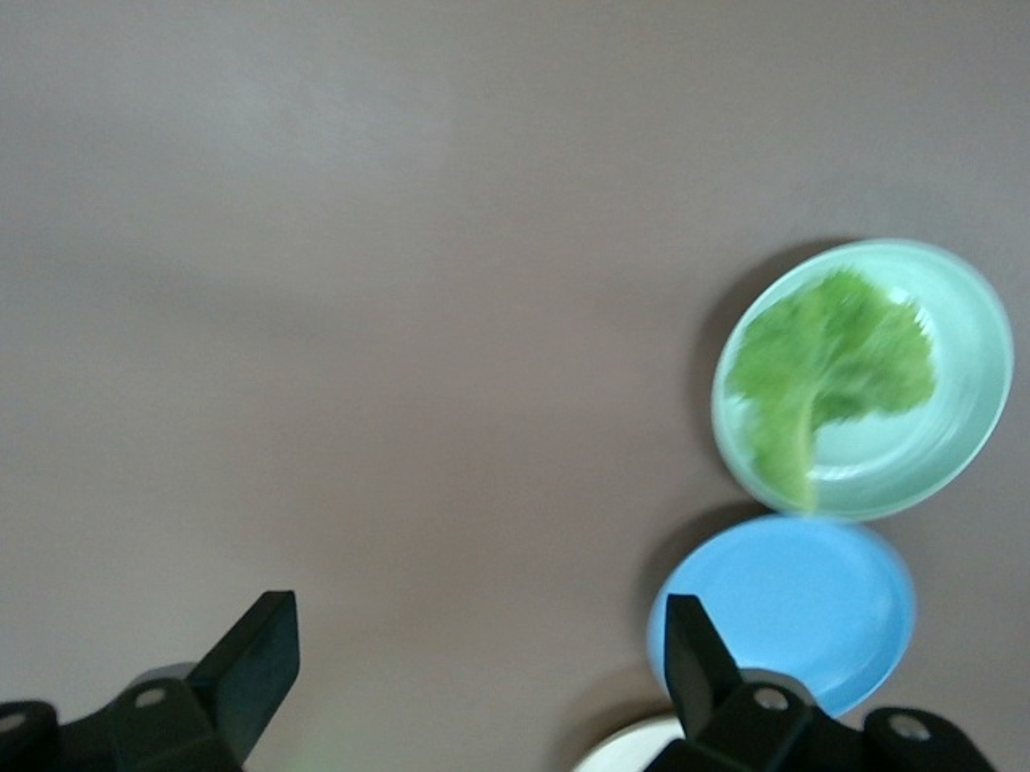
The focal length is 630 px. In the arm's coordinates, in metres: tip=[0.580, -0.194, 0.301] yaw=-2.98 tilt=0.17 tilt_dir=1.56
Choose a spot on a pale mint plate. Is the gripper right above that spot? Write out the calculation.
Pale mint plate: at (877, 465)
Going straight down, the gripper lands at: (518, 371)
Error right in the picture: about 0.265 m
Error up in the picture: about -0.072 m
Picture right, in the arm's axes = (cos(yaw), sin(yaw)) = (cos(-2.98), sin(-2.98)) = (-0.987, -0.161)
Picture up, in the arm's axes = (-sin(yaw), cos(yaw)) = (0.161, -0.987)
Move = error right * picture right + error up * picture up = 0.265 * (-0.987, -0.161) + (-0.072) * (0.161, -0.987) = (-0.273, 0.028) m
New position = tip + move = (0.580, -0.194) + (-0.273, 0.028) = (0.307, -0.166) m
Length of the move = sqrt((-0.273)^2 + 0.028^2) = 0.274 m
Lined up (within 0.02 m)? 0.274 >= 0.02, so no
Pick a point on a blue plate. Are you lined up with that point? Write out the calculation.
Blue plate: at (810, 599)
Going straight down, the gripper lands at: (518, 371)
Error right in the picture: about 0.231 m
Error up in the picture: about -0.189 m
Picture right, in the arm's axes = (cos(yaw), sin(yaw)) = (cos(-2.98), sin(-2.98)) = (-0.987, -0.161)
Picture up, in the arm's axes = (-sin(yaw), cos(yaw)) = (0.161, -0.987)
Move = error right * picture right + error up * picture up = 0.231 * (-0.987, -0.161) + (-0.189) * (0.161, -0.987) = (-0.258, 0.149) m
New position = tip + move = (0.580, -0.194) + (-0.258, 0.149) = (0.322, -0.045) m
Length of the move = sqrt((-0.258)^2 + 0.149^2) = 0.298 m
Lined up (within 0.02 m)? 0.298 >= 0.02, so no
